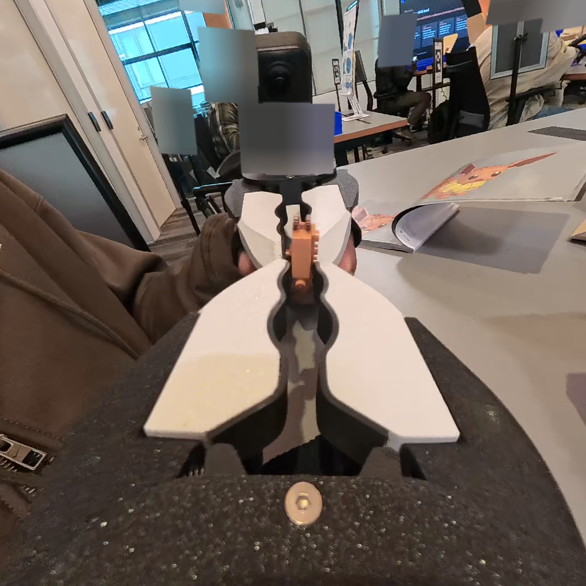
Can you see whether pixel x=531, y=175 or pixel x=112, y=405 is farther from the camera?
pixel x=531, y=175
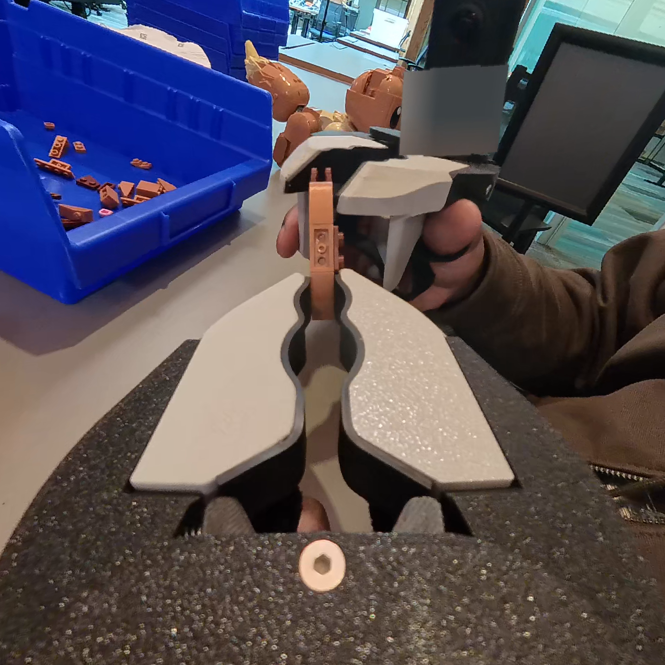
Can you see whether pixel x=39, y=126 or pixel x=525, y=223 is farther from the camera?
pixel x=525, y=223
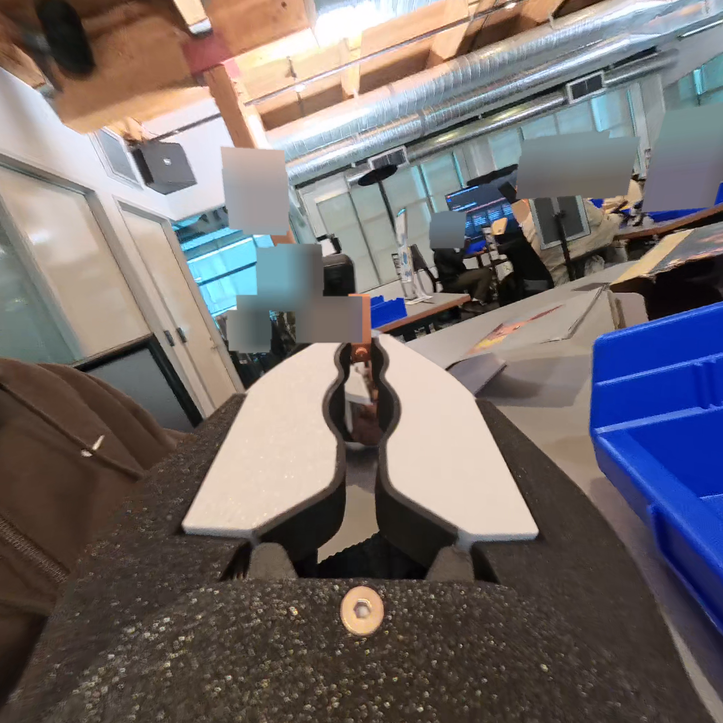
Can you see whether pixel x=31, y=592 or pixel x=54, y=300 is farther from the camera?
pixel x=54, y=300
